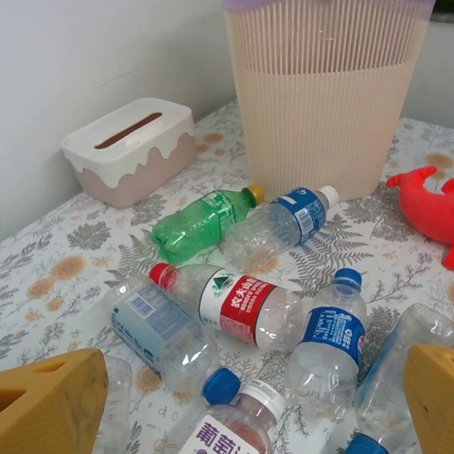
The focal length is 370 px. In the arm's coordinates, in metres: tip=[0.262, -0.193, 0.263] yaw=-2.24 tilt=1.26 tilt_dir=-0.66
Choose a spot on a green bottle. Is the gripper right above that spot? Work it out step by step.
Green bottle: at (197, 220)
Spot straight below the gripper: below the image
Error right in the image ≈ -0.080 m
Error up in the image ≈ 0.296 m
Image right, in the arm's axes = (cos(yaw), sin(yaw)) = (cos(-2.24), sin(-2.24)) = (-0.620, -0.784)
Image up, in the arm's axes = (-sin(yaw), cos(yaw)) = (0.784, -0.620)
Move = error right * image right + error up * image up = -0.080 * (-0.620, -0.784) + 0.296 * (0.784, -0.620) = (0.282, -0.121) m
Target = tip + move = (0.262, -0.193) + (0.282, -0.121) = (0.544, -0.314) m
Length of the move = sqrt(0.282^2 + (-0.121)^2) = 0.307 m
Lined up (within 0.02 m)? 0.307 >= 0.02, so no
